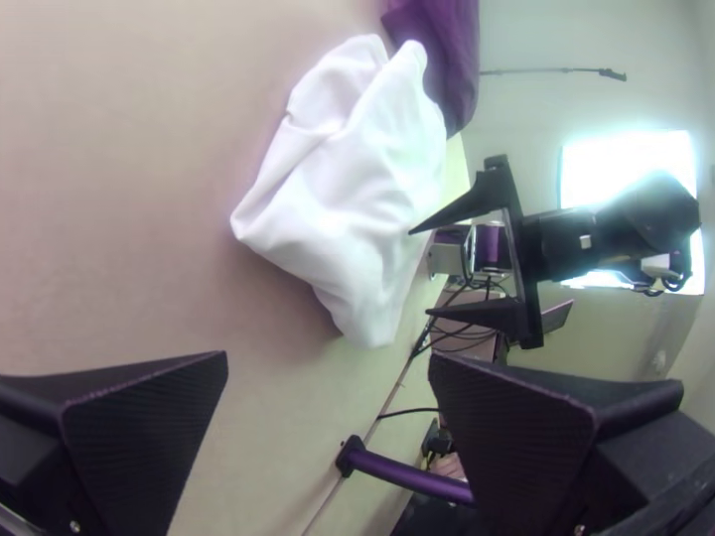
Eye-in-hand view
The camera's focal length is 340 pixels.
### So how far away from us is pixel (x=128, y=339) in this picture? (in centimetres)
Approximately 15.8 centimetres

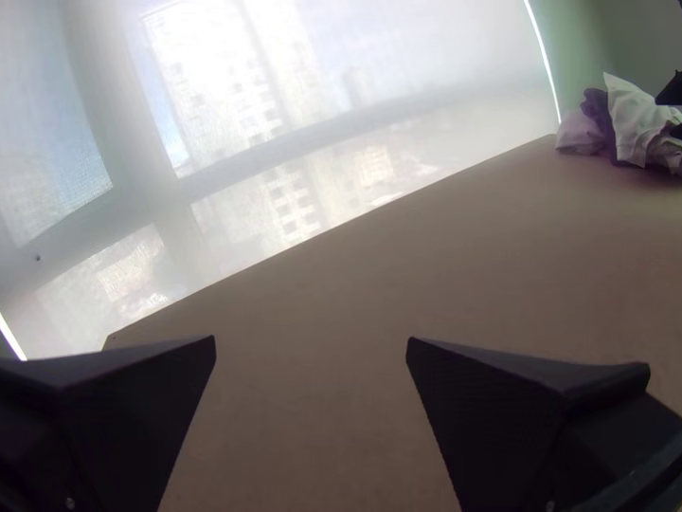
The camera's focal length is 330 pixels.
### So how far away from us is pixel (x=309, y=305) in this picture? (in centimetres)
Approximately 34.6 centimetres

